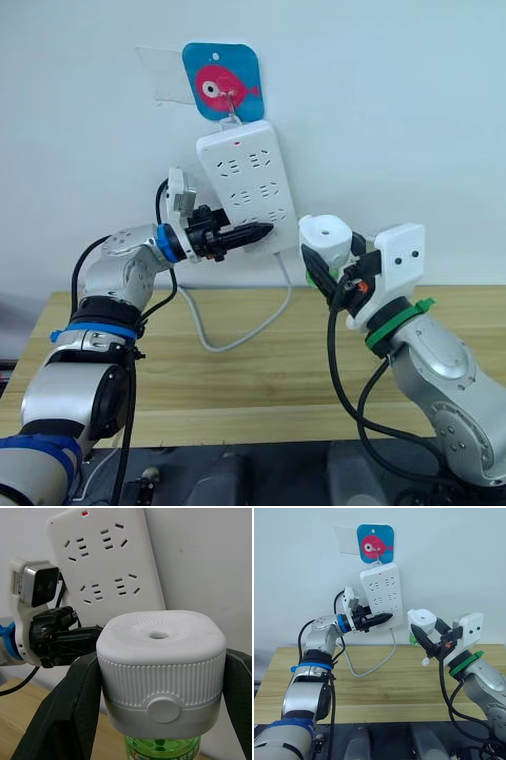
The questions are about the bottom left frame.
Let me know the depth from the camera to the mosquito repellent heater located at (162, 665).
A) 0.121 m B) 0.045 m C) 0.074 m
C)
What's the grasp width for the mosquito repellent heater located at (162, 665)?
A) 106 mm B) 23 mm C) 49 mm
C)
